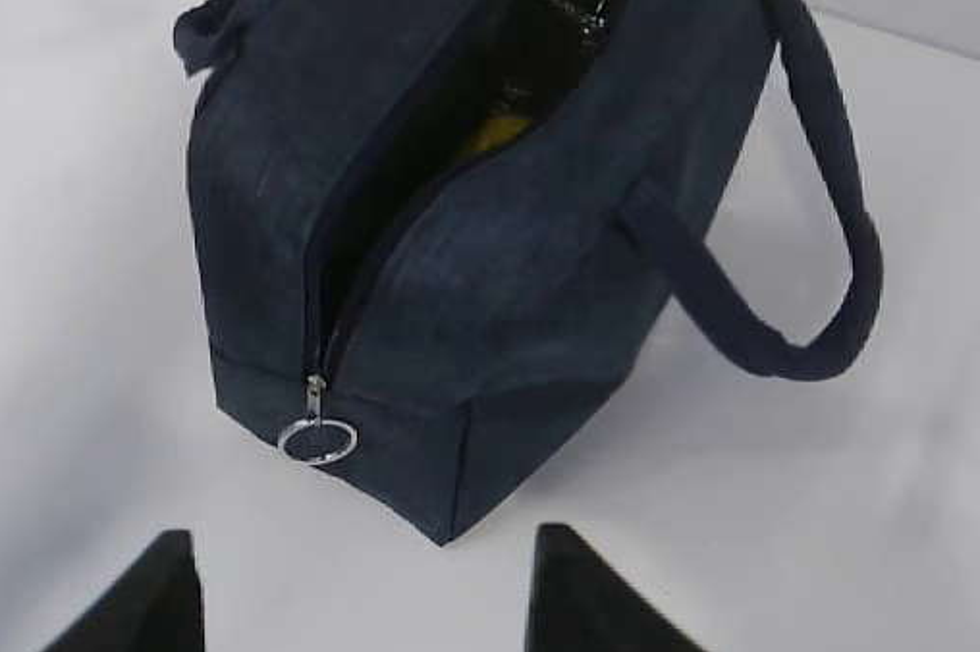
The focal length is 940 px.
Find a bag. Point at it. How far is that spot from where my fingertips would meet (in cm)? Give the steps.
Where the fingertips would meet: at (358, 592), depth ≈ 12.1 cm
Bag: at (556, 255), depth ≈ 26.8 cm
Forward = object depth - fingertip depth = 26.8 - 12.1 = 14.7 cm
Right of the fingertips ≈ 5.5 cm
Down from the fingertips ≈ -6.5 cm
Distance = sqrt(forward^2 + right^2 + down^2) = sqrt(14.7^2 + 5.5^2 + (-6.5)^2) = 17.0 cm
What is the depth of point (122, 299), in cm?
48.4
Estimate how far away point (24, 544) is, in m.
0.417
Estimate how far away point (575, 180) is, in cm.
27.5
